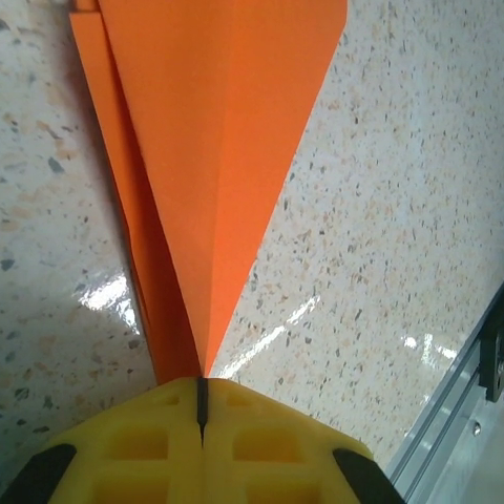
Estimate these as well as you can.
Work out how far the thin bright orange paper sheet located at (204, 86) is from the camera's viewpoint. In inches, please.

3.4 in

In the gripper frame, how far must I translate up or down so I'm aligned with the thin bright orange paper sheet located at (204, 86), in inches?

up: 2.5 in

